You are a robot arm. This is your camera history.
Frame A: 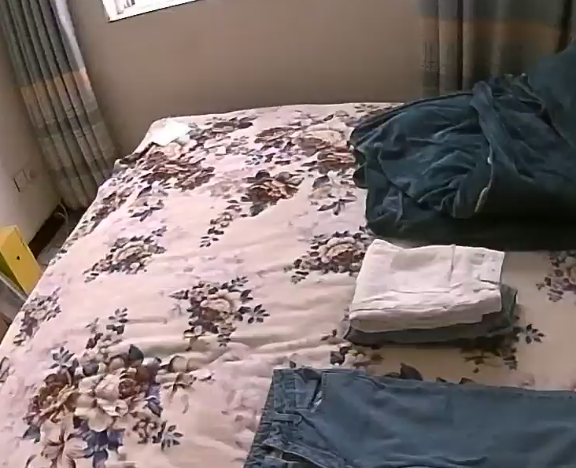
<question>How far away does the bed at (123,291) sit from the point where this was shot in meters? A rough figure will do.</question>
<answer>About 1.1 m</answer>
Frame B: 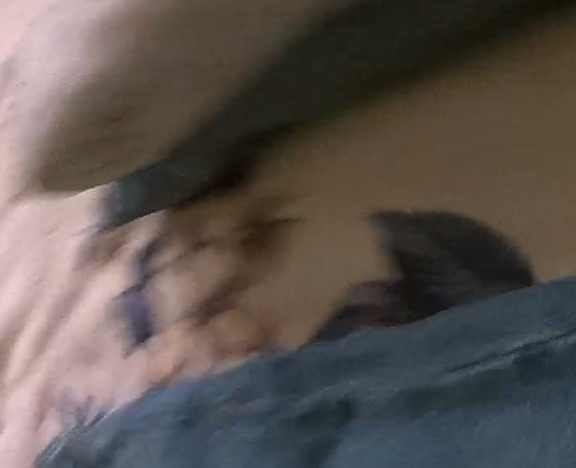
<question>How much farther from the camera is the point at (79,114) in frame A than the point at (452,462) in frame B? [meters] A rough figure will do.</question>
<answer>2.3 m</answer>
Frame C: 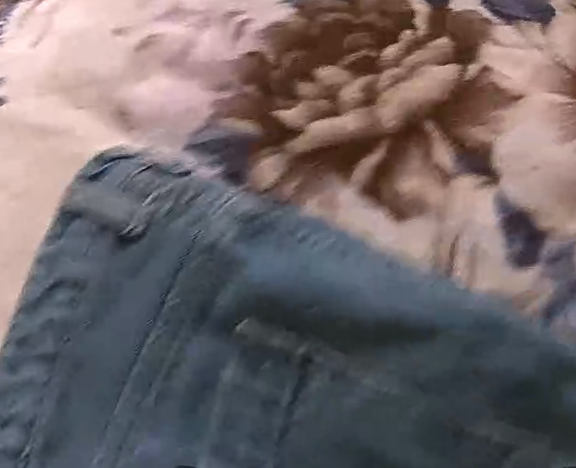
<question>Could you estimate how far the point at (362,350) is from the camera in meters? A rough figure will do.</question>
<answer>About 0.2 m</answer>
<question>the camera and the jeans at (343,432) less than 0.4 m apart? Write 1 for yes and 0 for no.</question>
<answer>1</answer>
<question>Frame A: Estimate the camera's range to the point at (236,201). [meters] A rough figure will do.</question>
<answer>About 1.3 m</answer>
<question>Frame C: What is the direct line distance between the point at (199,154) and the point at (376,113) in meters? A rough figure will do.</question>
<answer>About 0.1 m</answer>
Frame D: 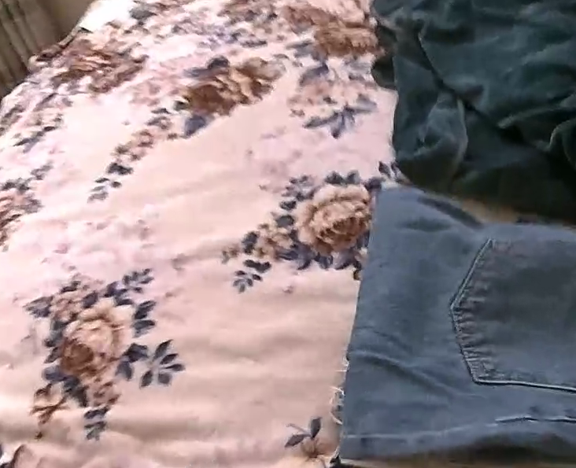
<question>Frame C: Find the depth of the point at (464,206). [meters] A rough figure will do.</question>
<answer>About 0.2 m</answer>
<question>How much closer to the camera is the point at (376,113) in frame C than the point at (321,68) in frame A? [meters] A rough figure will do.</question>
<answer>1.8 m</answer>
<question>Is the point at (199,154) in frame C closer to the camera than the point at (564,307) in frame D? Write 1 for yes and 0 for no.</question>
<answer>1</answer>
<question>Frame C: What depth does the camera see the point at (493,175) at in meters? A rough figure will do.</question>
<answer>About 0.2 m</answer>
